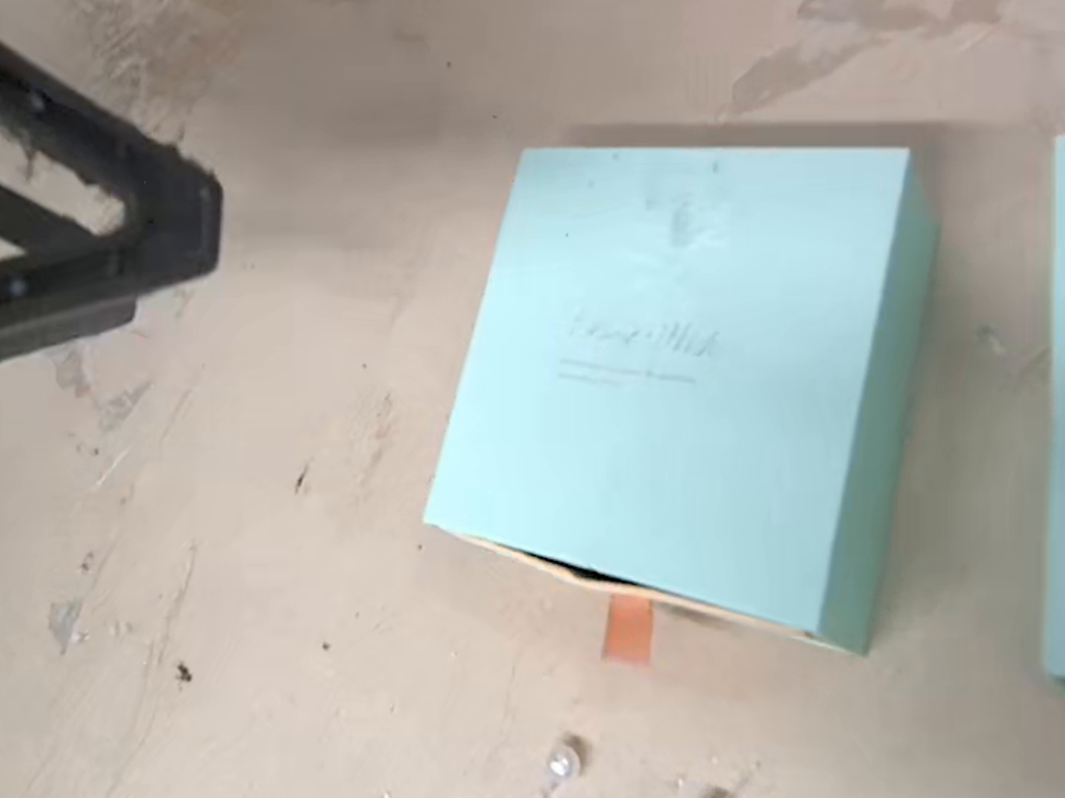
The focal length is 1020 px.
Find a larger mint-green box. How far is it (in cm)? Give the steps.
Location: (687, 380)
Edges: (643, 592), (755, 149)
Size in the image = sqrt((755 - 643)^2 + (592 - 149)^2) = 457 px
Physical size: about 9.5 cm
Distance = focal length * physical size / size in the image = 1020 * 9.5 / 457 = 21.2 cm
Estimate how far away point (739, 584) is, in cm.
20.3
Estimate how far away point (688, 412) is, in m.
0.223
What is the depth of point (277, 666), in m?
0.300
